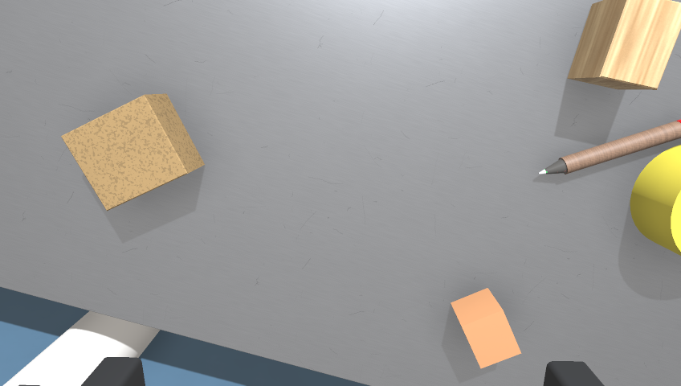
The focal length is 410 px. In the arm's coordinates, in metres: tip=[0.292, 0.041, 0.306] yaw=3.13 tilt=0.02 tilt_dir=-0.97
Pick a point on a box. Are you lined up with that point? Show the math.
Box: at (133, 149)
Where the gripper would land: (348, 174)
Offset right in the picture ≈ -0.169 m
Offset up in the picture ≈ 0.027 m
Picture right, in the arm's axes = (cos(yaw), sin(yaw)) = (cos(3.13), sin(3.13)) = (-1.000, 0.012)
Picture up, in the arm's axes = (-sin(yaw), cos(yaw)) = (-0.012, -1.000)
Move = offset right · picture right + offset up · picture up = -0.169 · (-1.000, 0.012) + 0.027 · (-0.012, -1.000) = (0.169, -0.029) m
Target = tip + move = (0.292, 0.041) + (0.169, -0.029) = (0.461, 0.012) m
Length of the move = √(0.169² + (-0.029)²) = 0.171 m
Lined up (within 0.02 m)? 0.171 ≥ 0.02, so no
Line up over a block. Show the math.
Block: at (486, 328)
Where the gripper would land: (348, 174)
Offset right in the picture ≈ 0.121 m
Offset up in the picture ≈ -0.129 m
Picture right, in the arm's axes = (cos(yaw), sin(yaw)) = (cos(3.13), sin(3.13)) = (-1.000, 0.012)
Picture up, in the arm's axes = (-sin(yaw), cos(yaw)) = (-0.012, -1.000)
Move = offset right · picture right + offset up · picture up = 0.121 · (-1.000, 0.012) + (-0.129) · (-0.012, -1.000) = (-0.119, 0.130) m
Target = tip + move = (0.292, 0.041) + (-0.119, 0.130) = (0.173, 0.171) m
Length of the move = √((-0.119)² + 0.130²) = 0.176 m
Lined up before moving (within 0.02 m)? 0.176 ≥ 0.02, so no
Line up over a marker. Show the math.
Marker: at (616, 149)
Where the gripper would land: (348, 174)
Offset right in the picture ≈ 0.224 m
Offset up in the picture ≈ 0.025 m
Picture right, in the arm's axes = (cos(yaw), sin(yaw)) = (cos(3.13), sin(3.13)) = (-1.000, 0.012)
Picture up, in the arm's axes = (-sin(yaw), cos(yaw)) = (-0.012, -1.000)
Move = offset right · picture right + offset up · picture up = 0.224 · (-1.000, 0.012) + 0.025 · (-0.012, -1.000) = (-0.224, -0.022) m
Target = tip + move = (0.292, 0.041) + (-0.224, -0.022) = (0.068, 0.019) m
Length of the move = √((-0.224)² + (-0.022)²) = 0.225 m
Lined up before moving (within 0.02 m)? 0.225 ≥ 0.02, so no
